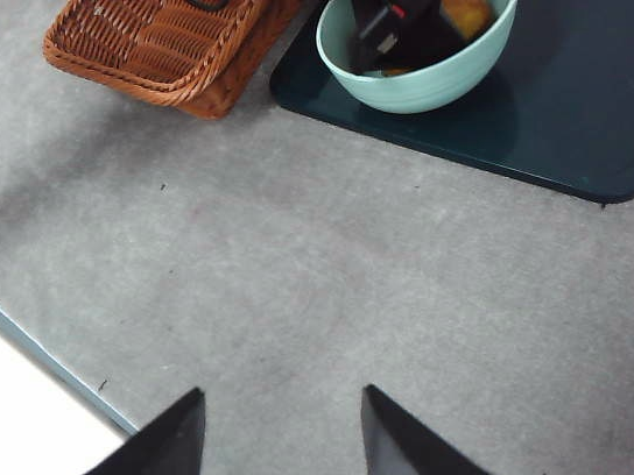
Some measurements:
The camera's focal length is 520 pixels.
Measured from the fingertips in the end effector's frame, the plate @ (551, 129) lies 161 mm to the right, 41 mm up and 221 mm forward.
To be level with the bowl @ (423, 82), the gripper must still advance 199 mm.
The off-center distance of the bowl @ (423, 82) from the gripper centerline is 77 mm to the right.
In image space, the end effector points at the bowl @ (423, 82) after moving up.
